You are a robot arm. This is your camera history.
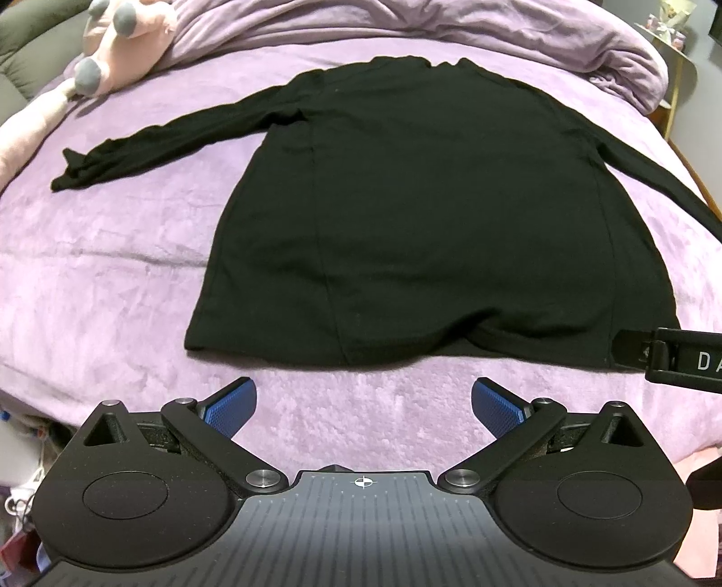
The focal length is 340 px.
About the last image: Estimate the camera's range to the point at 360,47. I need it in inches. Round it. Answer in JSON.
{"result_in": 22}
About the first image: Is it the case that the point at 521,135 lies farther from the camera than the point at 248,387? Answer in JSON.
{"result": true}
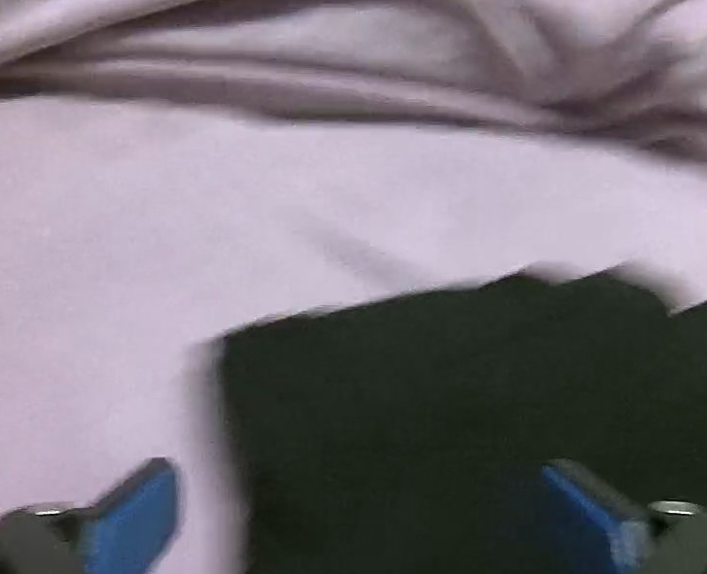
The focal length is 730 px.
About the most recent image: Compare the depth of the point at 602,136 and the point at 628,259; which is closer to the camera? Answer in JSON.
{"result": "point at 628,259"}
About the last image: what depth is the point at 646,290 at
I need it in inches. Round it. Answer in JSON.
{"result_in": 14}
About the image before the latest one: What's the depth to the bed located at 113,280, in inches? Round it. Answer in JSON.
{"result_in": 11}
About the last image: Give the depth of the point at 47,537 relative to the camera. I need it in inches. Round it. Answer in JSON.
{"result_in": 3}
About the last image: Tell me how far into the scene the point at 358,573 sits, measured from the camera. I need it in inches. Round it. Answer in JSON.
{"result_in": 9}
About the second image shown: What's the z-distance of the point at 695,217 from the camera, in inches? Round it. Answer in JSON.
{"result_in": 19}
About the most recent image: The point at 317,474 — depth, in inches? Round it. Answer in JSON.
{"result_in": 10}
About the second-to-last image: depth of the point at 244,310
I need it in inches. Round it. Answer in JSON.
{"result_in": 10}
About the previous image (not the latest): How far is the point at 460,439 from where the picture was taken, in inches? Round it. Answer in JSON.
{"result_in": 8}
